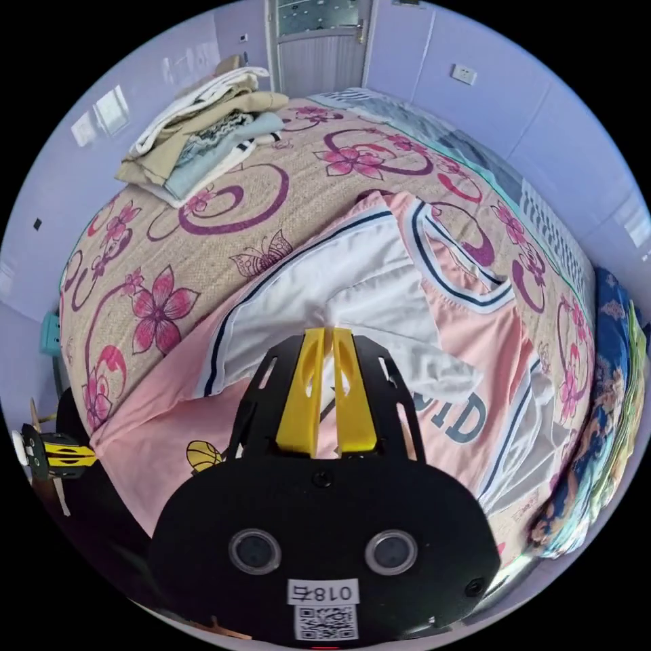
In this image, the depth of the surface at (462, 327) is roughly 20.8 centimeters.
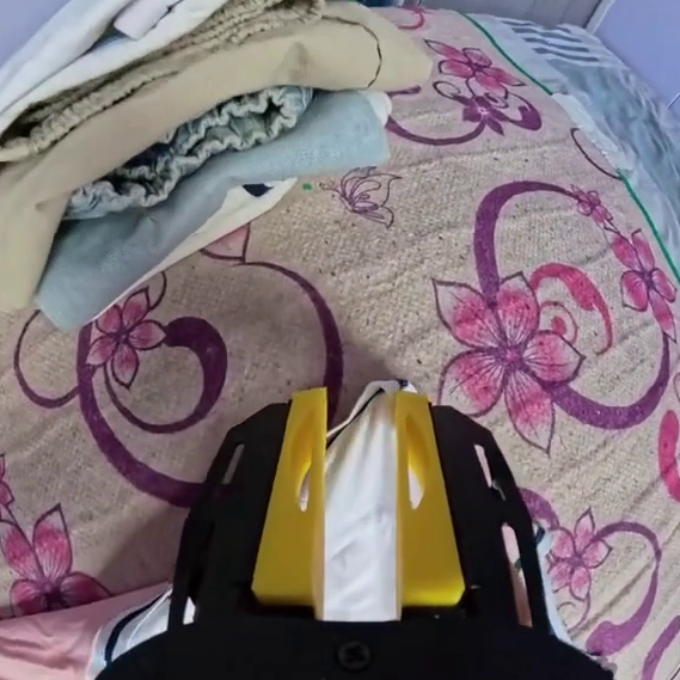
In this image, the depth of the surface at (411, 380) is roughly 21.9 centimeters.
